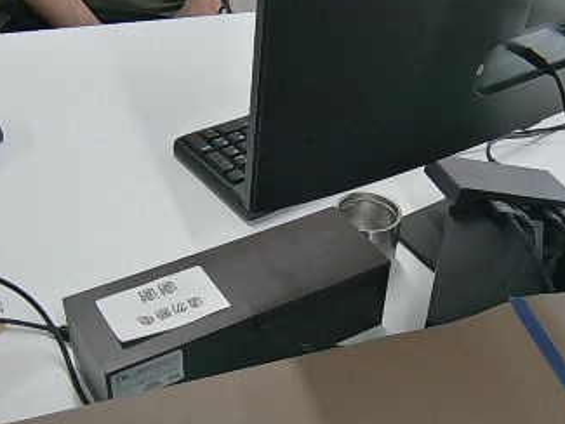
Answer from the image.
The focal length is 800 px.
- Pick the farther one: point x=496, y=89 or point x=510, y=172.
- point x=510, y=172
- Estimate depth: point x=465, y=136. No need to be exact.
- roughly 60 centimetres
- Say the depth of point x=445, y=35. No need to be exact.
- roughly 52 centimetres
